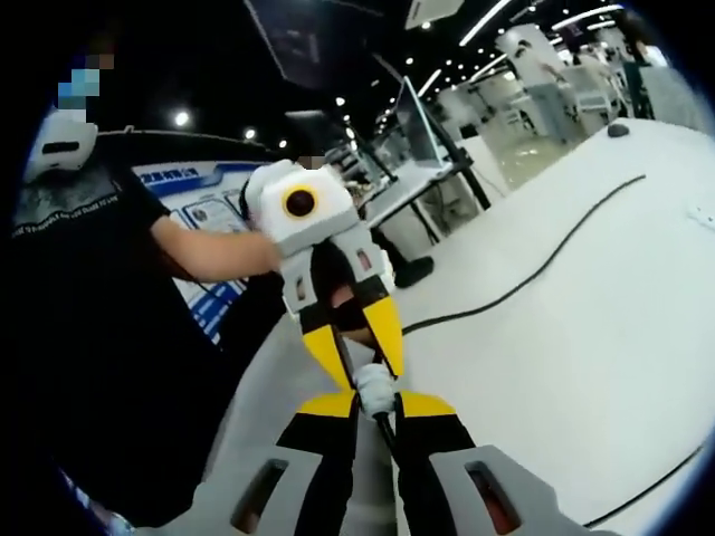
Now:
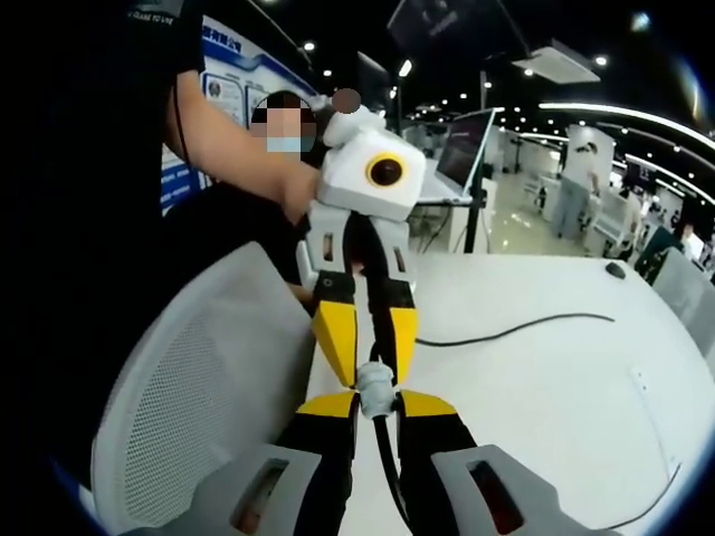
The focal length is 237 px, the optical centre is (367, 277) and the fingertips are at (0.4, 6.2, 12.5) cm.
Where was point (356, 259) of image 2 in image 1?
[338, 282]
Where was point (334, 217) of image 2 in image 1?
[300, 260]
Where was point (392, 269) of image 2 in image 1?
[358, 272]
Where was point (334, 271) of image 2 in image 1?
[308, 305]
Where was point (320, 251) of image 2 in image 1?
[295, 296]
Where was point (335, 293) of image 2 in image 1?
[314, 322]
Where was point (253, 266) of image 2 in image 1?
[294, 333]
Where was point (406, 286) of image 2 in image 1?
[377, 280]
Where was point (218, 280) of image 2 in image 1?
[269, 360]
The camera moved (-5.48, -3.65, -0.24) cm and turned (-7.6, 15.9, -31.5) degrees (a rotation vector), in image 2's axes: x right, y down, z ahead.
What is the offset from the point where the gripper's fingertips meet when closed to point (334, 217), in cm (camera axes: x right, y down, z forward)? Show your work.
Match in image 1: (300, 260)
Lens distortion: small
With the camera's turn undone = (300, 260) rotated by (7.6, -15.9, 31.5) degrees = (253, 168)
Disparity in x = 253 - 334 = -81 px
Pixels from centre = 253 - 367 = -114 px
Depth = (focal length * move right - pixels from centre * move ahead) / disparity = (237 * (-5.48) - (-114) * (-0.24)) / (-81) = (-1298.76 - 27.36) / (-81) = -1326.12 / (-81) = 16.4 cm
Right of the camera ≈ -2.4 cm
Down from the camera ≈ -4.3 cm
Offset = (right, down, depth) - fingertips = (-2.4, -4.3, 16.4) - (0.4, 6.2, 12.5) = (-2.8, -10.5, 3.9) cm
Between the fingers? no
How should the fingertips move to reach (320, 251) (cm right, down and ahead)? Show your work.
Match in image 1: (295, 296)
Lens distortion: small
With the camera's turn undone = (295, 296) rotated by (7.6, -15.9, 31.5) degrees = (227, 200)
Disparity in x = 227 - 320 = -93 px
Pixels from centre = 227 - 367 = -140 px
Depth = (focal length * move right - pixels from centre * move ahead) / disparity = (237 * (-5.48) - (-140) * (-0.24)) / (-93) = (-1298.76 - 33.6) / (-93) = -1332.36 / (-93) = 14.3 cm
Right of the camera = (x - centre x) * depth / focal length = (320 - 367) * 14.3 / 237 = -2.8 cm
Down from the camera = (y - centre y) * depth / focal length = (251 - 277) * 14.3 / 237 = -1.6 cm
Offset = (right, down, depth) - fingertips = (-2.8, -1.6, 14.3) - (0.4, 6.2, 12.5) = (-3.2, -7.8, 1.8) cm
Between the fingers? no
